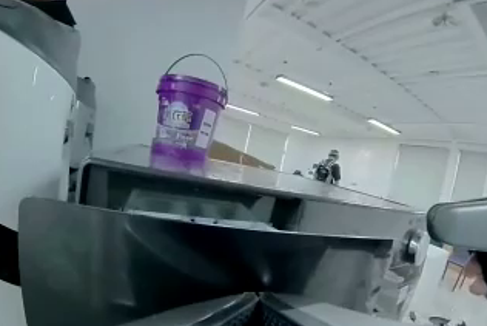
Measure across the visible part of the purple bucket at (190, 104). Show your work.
True size ≈ 12.7 cm
Edge pixels: (159, 108), (217, 113)
Size in the image = √((217 - 159)² + (113 - 108)²) = 58 px
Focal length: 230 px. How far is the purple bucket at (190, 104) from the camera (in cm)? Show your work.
Distance from the camera = focal length · true size / size in the image = 230 · 12.7 / 58 = 50.4 cm
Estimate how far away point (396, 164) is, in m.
5.510
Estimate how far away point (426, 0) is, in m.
1.490
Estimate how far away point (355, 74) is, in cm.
323.2
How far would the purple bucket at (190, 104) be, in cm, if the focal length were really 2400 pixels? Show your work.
Distance from the camera = focal length · true size / size in the image = 2400 · 12.7 / 58 = 525.5 cm
